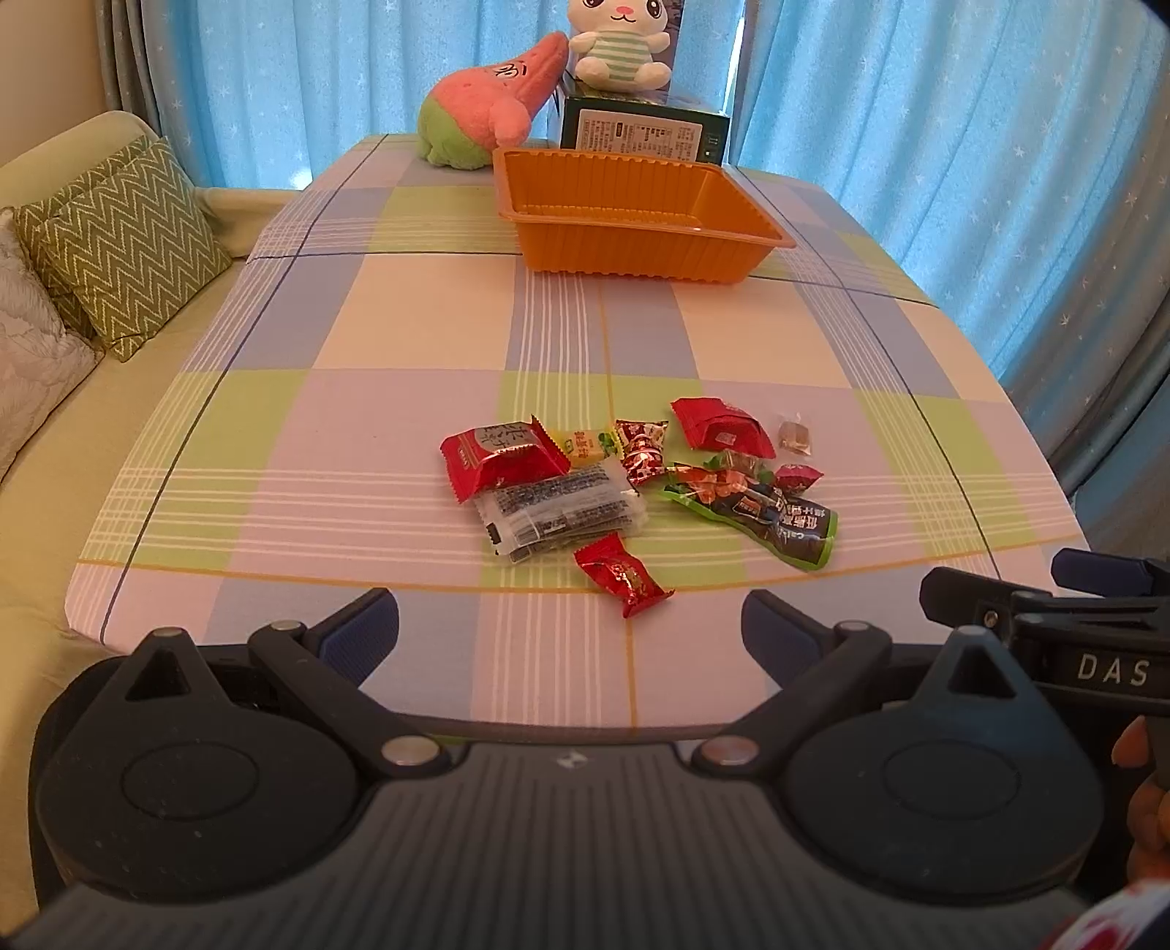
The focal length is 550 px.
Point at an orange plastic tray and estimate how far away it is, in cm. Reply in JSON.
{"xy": [664, 232], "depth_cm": 42.7}
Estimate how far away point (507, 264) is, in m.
0.478
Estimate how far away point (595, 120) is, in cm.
54.4
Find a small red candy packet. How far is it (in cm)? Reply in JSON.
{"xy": [513, 453], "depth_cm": 29.9}
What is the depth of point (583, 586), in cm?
28.1
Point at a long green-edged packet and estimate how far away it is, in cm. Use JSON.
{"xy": [798, 529], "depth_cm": 29.9}
